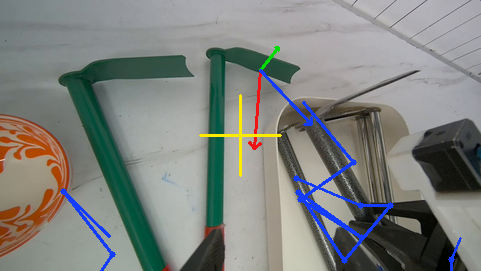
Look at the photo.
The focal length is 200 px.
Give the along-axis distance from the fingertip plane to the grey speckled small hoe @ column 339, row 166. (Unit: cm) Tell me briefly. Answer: 10.3 centimeters from the fingertips.
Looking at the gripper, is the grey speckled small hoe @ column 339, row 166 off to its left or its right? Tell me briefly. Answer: Going by the photo, right.
